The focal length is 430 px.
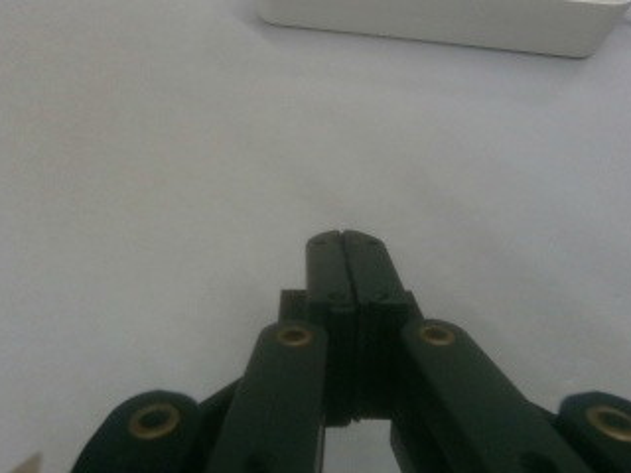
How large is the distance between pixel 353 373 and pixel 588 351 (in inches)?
4.17

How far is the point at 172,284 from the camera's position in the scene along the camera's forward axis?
14.9 centimetres

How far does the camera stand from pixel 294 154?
176 millimetres

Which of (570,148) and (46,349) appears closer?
(46,349)

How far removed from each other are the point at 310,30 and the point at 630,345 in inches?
7.31

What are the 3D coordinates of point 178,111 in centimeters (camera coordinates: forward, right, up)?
(18.4, -6.0, 5.4)

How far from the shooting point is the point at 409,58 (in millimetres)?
203

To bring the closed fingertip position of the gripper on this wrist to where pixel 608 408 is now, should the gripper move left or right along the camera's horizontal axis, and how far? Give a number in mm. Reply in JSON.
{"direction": "right", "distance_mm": 34}

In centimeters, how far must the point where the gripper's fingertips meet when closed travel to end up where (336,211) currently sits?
5.5

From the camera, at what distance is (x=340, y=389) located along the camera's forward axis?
0.264 ft

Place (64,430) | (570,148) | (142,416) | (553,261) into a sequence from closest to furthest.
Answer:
(142,416)
(64,430)
(553,261)
(570,148)

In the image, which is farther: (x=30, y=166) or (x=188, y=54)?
(x=188, y=54)

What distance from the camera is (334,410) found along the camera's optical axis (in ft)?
0.265

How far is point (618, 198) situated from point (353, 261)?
13.7 cm

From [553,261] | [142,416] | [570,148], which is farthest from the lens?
[570,148]

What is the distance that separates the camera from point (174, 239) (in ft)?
0.515

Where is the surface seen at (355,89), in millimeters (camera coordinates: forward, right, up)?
(193, 18, 66)

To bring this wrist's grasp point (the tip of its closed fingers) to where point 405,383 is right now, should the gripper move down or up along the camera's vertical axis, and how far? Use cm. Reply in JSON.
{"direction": "down", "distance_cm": 1.8}

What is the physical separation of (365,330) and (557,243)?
0.382 feet

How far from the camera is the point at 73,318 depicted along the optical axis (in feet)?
0.467

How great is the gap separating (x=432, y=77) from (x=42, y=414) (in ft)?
0.657

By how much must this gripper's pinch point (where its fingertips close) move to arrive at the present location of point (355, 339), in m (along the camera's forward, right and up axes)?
(-0.032, 0.002, -0.013)

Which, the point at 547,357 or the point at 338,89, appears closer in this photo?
the point at 547,357

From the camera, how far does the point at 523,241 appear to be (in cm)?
16.2

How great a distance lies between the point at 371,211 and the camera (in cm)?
16.6

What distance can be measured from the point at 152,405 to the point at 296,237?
0.105 metres

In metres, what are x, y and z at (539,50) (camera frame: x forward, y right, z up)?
(0.203, 0.105, 0.087)
